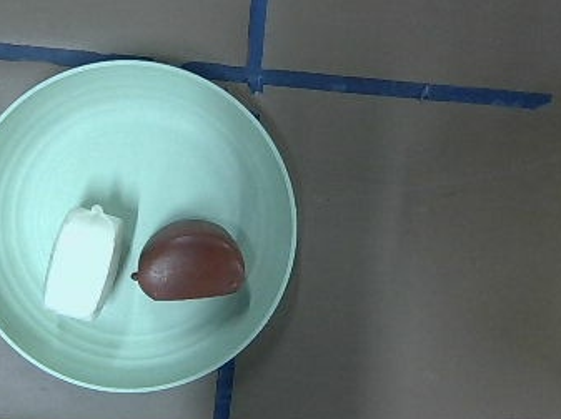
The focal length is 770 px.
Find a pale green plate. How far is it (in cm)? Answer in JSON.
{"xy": [142, 138], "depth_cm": 47.8}
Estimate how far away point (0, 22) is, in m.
0.472
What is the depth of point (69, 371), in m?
0.471
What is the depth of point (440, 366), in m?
0.500
